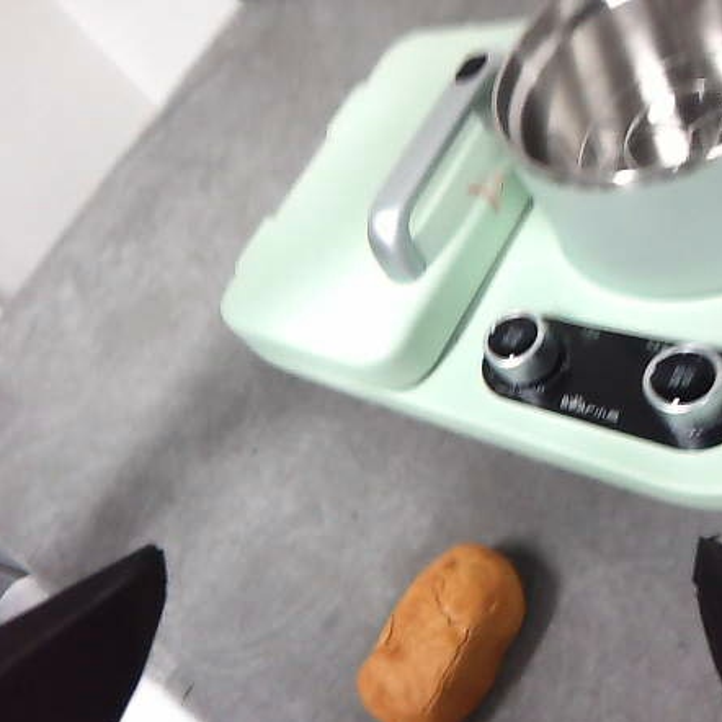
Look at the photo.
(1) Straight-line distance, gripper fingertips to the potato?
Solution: About 22.3 cm
